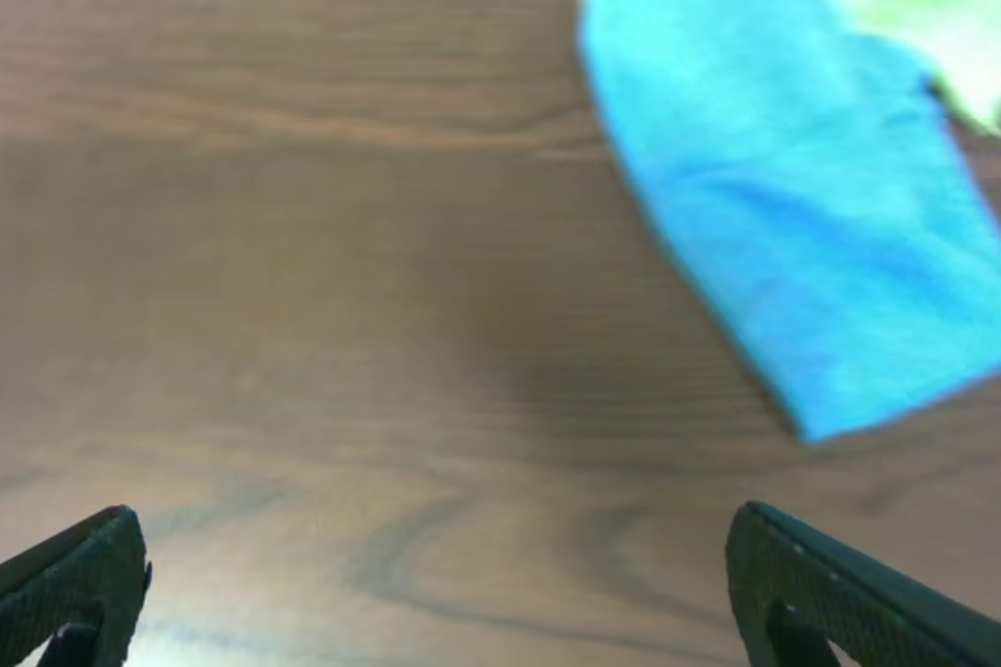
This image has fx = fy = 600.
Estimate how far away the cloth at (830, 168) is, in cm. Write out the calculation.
Actual size ≈ 15.8 cm
Endpoints: (665, 243), (943, 118)
Size in pixels = √((943 − 665)² + (243 − 118)²) = 305 px
Distance from the camera = focal length × actual size ÷ size in pixels = 600 × 15.8 ÷ 305 = 31.1 cm
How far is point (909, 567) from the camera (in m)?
0.257
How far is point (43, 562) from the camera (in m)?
0.074
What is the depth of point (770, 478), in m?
0.269
